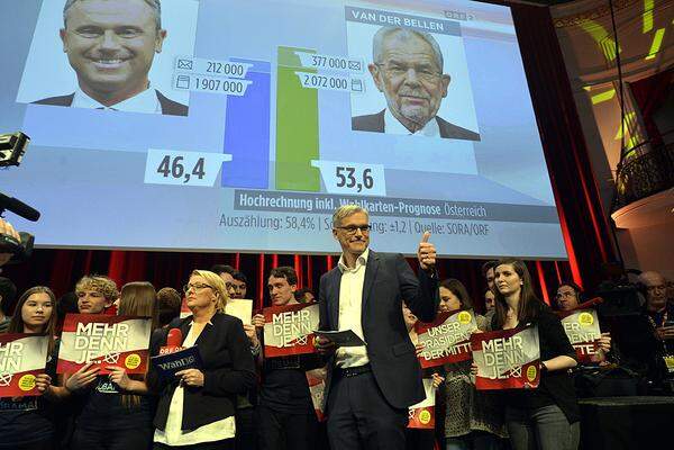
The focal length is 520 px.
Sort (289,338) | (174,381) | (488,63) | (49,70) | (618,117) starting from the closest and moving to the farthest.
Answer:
1. (174,381)
2. (289,338)
3. (49,70)
4. (488,63)
5. (618,117)

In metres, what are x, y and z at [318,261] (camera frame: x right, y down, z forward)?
(-0.21, 0.42, 5.98)

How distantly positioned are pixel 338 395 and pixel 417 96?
3373 mm

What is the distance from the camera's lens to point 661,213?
8.70m

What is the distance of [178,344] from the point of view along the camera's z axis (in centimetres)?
238

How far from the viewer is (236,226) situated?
3.92 meters

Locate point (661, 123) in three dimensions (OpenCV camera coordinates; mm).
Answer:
(6307, -1978, 10070)

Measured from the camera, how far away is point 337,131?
4.39 metres

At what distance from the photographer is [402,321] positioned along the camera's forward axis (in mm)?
2125

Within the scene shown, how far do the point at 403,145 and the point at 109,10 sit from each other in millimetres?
2663

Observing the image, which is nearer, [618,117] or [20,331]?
[20,331]

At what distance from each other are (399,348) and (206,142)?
2637mm

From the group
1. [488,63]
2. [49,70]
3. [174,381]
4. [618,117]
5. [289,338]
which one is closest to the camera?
[174,381]

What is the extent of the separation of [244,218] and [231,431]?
6.46 ft

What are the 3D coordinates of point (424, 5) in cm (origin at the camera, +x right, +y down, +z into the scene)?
(89, -224, 527)

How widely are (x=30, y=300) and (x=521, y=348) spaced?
93.8 inches

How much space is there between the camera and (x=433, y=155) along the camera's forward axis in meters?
4.55

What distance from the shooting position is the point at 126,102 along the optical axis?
4.05m

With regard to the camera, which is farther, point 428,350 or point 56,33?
point 56,33

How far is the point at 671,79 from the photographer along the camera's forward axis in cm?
945

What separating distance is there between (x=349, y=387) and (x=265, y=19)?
147 inches

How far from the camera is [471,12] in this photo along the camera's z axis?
5.43m

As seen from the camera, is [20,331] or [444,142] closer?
[20,331]
